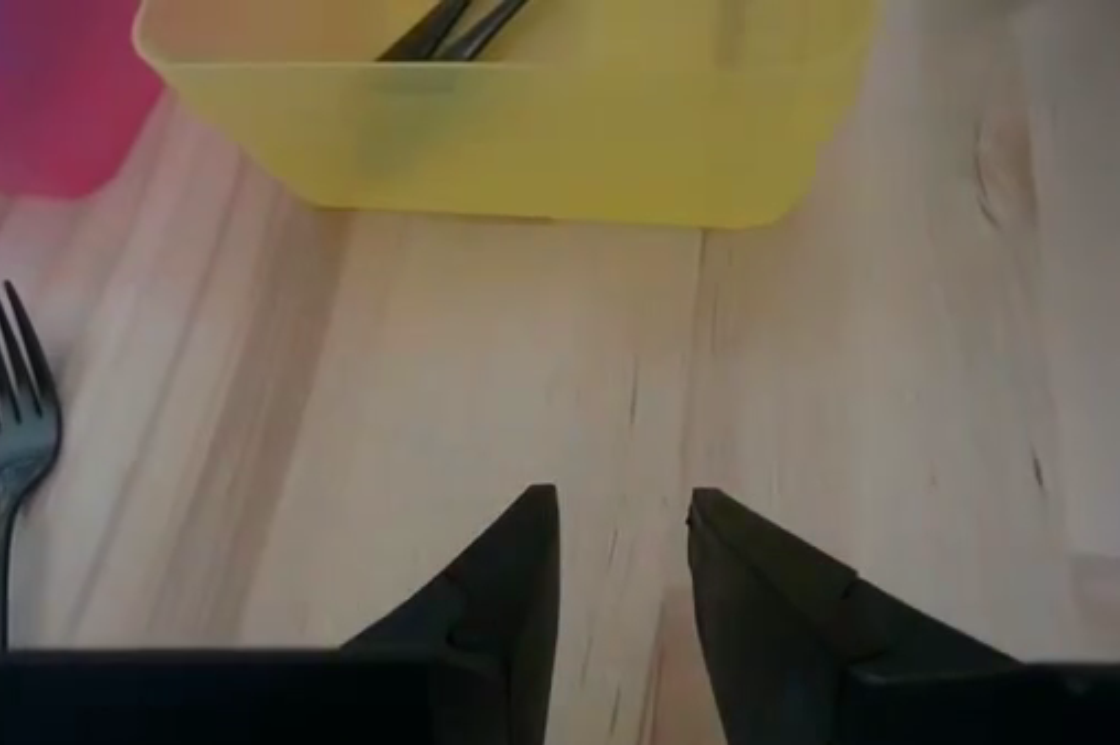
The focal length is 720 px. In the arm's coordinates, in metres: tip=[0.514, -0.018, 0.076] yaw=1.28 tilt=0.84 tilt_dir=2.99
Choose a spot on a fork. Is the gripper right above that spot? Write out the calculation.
Fork: pixel (18, 397)
Going straight down, the gripper lands at: (662, 618)
Offset right in the picture ≈ -0.200 m
Offset up in the picture ≈ 0.073 m
Picture right, in the arm's axes = (cos(yaw), sin(yaw)) = (cos(1.28), sin(1.28)) = (0.287, 0.958)
Picture up, in the arm's axes = (-sin(yaw), cos(yaw)) = (-0.958, 0.287)
Move = offset right × picture right + offset up × picture up = -0.200 × (0.287, 0.958) + 0.073 × (-0.958, 0.287) = (-0.127, -0.171) m
Goal = tip + move = (0.514, -0.018) + (-0.127, -0.171) = (0.387, -0.189) m
Distance to move = √((-0.127)² + (-0.171)²) = 0.213 m
Lined up (within 0.02 m)? 0.213 ≥ 0.02, so no
